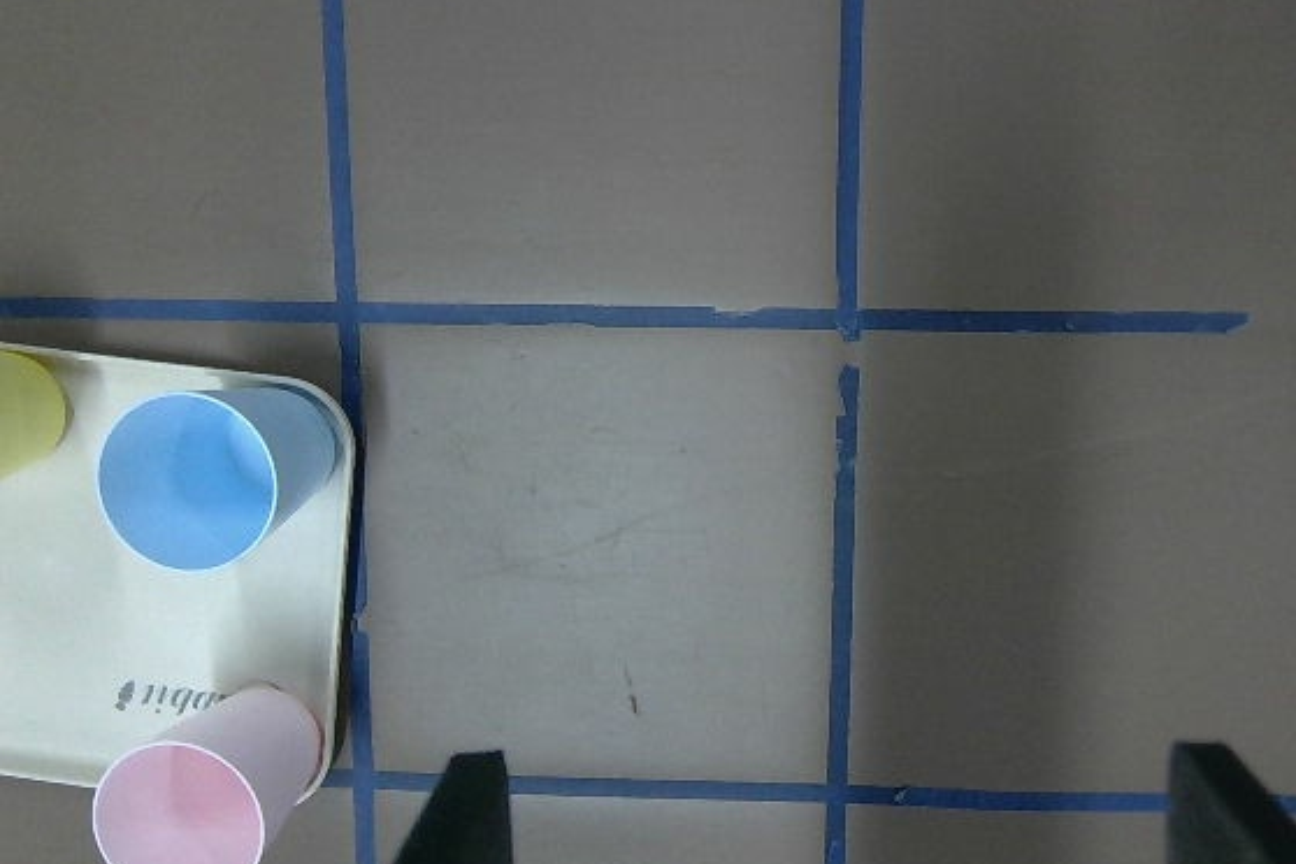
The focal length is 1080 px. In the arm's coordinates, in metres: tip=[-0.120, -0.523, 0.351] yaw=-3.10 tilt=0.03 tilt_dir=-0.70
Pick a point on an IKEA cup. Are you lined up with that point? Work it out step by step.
IKEA cup: at (203, 470)
Where the gripper would land: (800, 434)
Offset right in the image ≈ -0.279 m
Offset up in the image ≈ -0.008 m
Image right, in the arm's axes = (cos(yaw), sin(yaw)) = (cos(-3.10), sin(-3.10)) = (-0.999, -0.042)
Image up, in the arm's axes = (-sin(yaw), cos(yaw)) = (0.042, -0.999)
Move = offset right × image right + offset up × image up = -0.279 × (-0.999, -0.042) + (-0.008) × (0.042, -0.999) = (0.278, 0.020) m
Target = tip + move = (-0.120, -0.523) + (0.278, 0.020) = (0.158, -0.503) m
Distance to move = √(0.278² + 0.020²) = 0.279 m
Lined up (within 0.02 m)? 0.279 ≥ 0.02, so no
